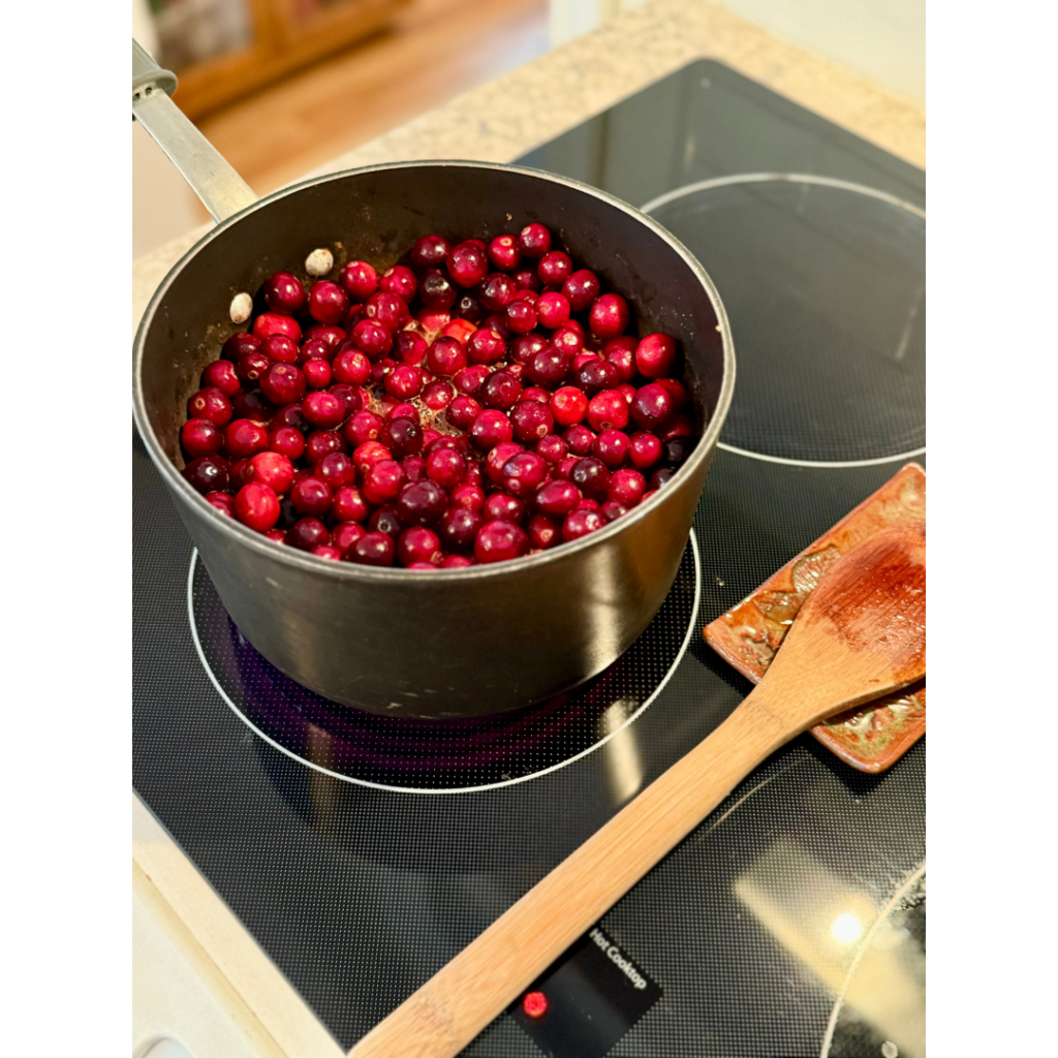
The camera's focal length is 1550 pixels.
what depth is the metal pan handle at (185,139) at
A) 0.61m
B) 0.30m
A) 0.61m
